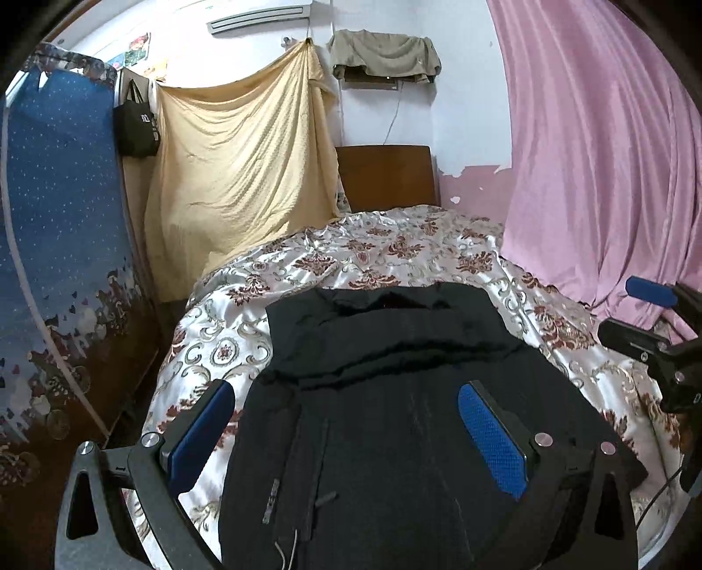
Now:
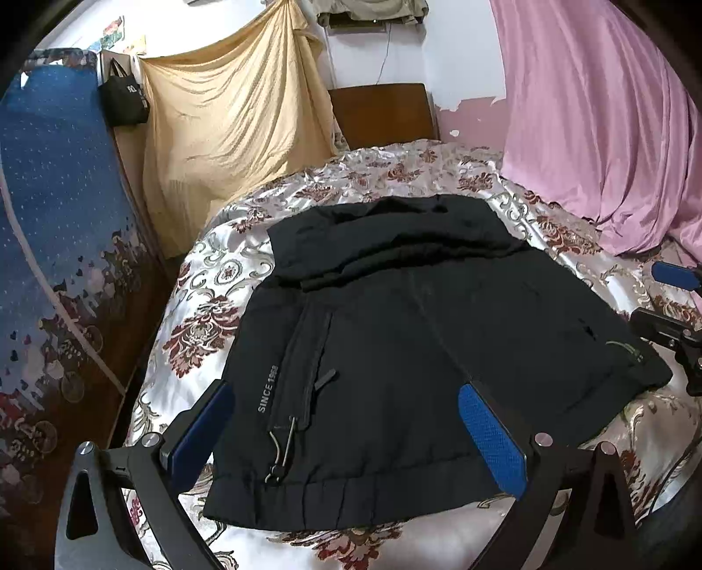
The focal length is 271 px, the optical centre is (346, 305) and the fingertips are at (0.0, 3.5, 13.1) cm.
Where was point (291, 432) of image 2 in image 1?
[295, 544]
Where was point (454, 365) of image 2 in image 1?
[444, 490]
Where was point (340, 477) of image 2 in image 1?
out of view
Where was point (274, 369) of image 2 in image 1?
[276, 483]
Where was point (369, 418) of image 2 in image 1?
[366, 540]
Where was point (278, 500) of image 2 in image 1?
out of view
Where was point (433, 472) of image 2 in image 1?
out of view
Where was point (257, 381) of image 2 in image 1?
[260, 491]
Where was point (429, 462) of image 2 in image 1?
out of view
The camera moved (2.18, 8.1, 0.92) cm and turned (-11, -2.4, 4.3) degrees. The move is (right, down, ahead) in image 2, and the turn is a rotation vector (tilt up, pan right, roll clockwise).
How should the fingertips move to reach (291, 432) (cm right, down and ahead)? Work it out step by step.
In image 1: (295, 544)
Lens distortion: too large to triangulate
Estimated depth ~ 20.4 cm
Right of the camera ~ -4.6 cm
Down from the camera ~ 10.6 cm
Offset = (right, down, depth) - fingertips = (-4.6, 10.6, 20.4) - (0.0, 3.5, 13.1) = (-4.6, 7.1, 7.3) cm
Would the fingertips close on that exact spot? no
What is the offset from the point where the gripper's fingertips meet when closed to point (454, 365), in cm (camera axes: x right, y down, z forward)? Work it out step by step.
In image 1: (444, 490)
Lens distortion: too large to triangulate
Estimated depth ~ 23.7 cm
Right of the camera ~ 10.1 cm
Down from the camera ~ 5.6 cm
Offset = (right, down, depth) - fingertips = (10.1, 5.6, 23.7) - (0.0, 3.5, 13.1) = (10.1, 2.1, 10.6) cm
Would the fingertips close on that exact spot? no
